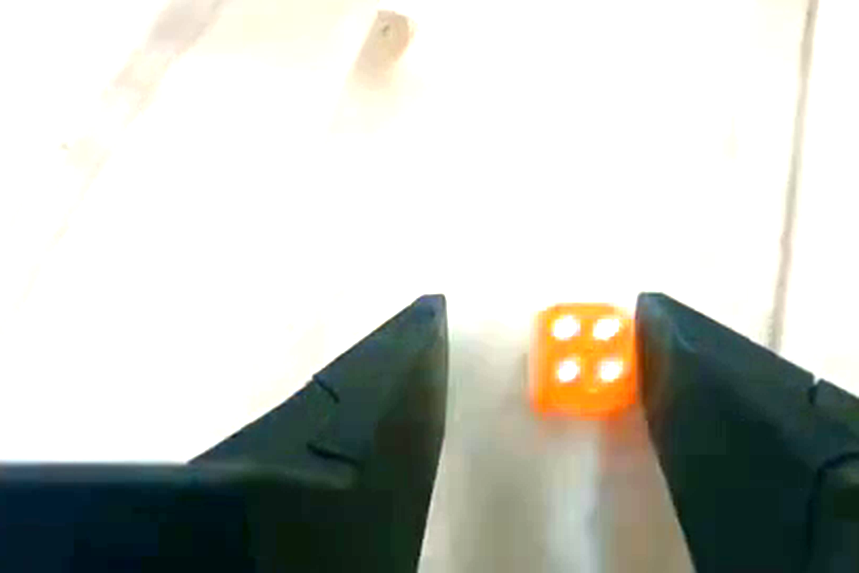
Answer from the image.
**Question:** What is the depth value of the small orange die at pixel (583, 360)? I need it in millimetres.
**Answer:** 104 millimetres.

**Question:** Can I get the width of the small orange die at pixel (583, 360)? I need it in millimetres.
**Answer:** 16 millimetres.

